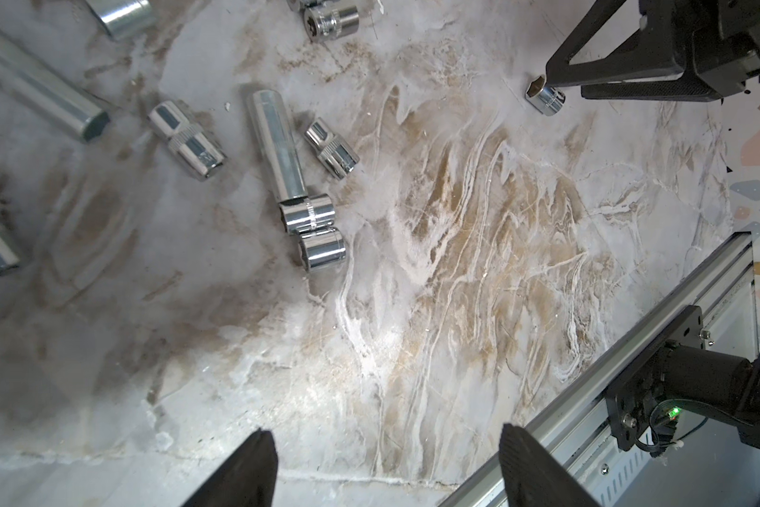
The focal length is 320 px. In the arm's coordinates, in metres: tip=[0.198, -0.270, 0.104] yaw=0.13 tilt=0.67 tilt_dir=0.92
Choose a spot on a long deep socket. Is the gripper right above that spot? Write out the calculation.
Long deep socket: pixel (277, 149)
Going straight down, the gripper lands at: (309, 362)
Error right in the picture ≈ -0.019 m
Error up in the picture ≈ 0.102 m
Picture right, in the arm's axes = (cos(yaw), sin(yaw)) = (cos(0.13), sin(0.13)) = (0.992, 0.130)
Picture up, in the arm's axes = (-sin(yaw), cos(yaw)) = (-0.130, 0.992)
Move = error right · picture right + error up · picture up = -0.019 · (0.992, 0.130) + 0.102 · (-0.130, 0.992) = (-0.032, 0.099) m
Target = tip + move = (0.198, -0.270) + (-0.032, 0.099) = (0.166, -0.171) m
Length of the move = √((-0.032)² + 0.099²) = 0.104 m
Lined up (within 0.02 m)? 0.104 ≥ 0.02, so no
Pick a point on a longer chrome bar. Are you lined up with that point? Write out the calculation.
Longer chrome bar: pixel (24, 71)
Going straight down, the gripper lands at: (309, 362)
Error right in the picture ≈ -0.103 m
Error up in the picture ≈ 0.114 m
Picture right, in the arm's axes = (cos(yaw), sin(yaw)) = (cos(0.13), sin(0.13)) = (0.992, 0.130)
Picture up, in the arm's axes = (-sin(yaw), cos(yaw)) = (-0.130, 0.992)
Move = error right · picture right + error up · picture up = -0.103 · (0.992, 0.130) + 0.114 · (-0.130, 0.992) = (-0.117, 0.100) m
Target = tip + move = (0.198, -0.270) + (-0.117, 0.100) = (0.081, -0.170) m
Length of the move = √((-0.117)² + 0.100²) = 0.154 m
Lined up (within 0.02 m)? 0.154 ≥ 0.02, so no
